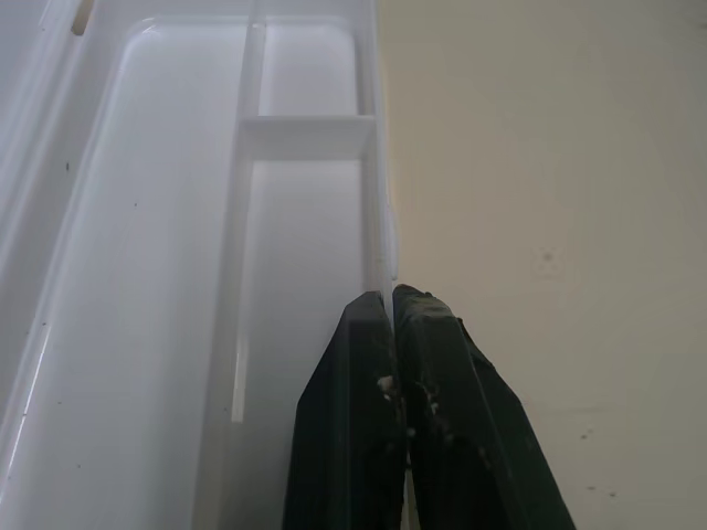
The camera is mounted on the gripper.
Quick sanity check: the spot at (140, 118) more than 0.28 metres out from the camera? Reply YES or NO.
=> NO
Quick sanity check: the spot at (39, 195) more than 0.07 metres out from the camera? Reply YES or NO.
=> YES
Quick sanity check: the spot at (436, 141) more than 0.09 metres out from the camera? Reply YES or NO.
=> YES
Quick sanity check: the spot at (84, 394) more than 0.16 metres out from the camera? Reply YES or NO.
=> NO
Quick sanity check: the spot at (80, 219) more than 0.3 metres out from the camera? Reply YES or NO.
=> NO
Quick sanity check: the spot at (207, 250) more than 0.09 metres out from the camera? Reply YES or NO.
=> YES
